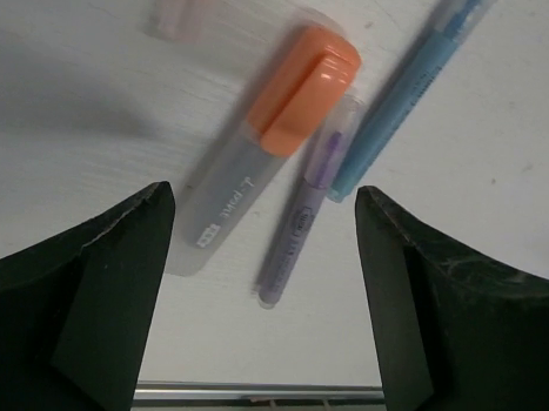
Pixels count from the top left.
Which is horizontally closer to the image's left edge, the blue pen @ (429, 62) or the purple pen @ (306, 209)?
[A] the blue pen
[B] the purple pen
[B]
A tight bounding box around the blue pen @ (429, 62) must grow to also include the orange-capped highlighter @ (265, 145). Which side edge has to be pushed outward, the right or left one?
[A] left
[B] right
[A]
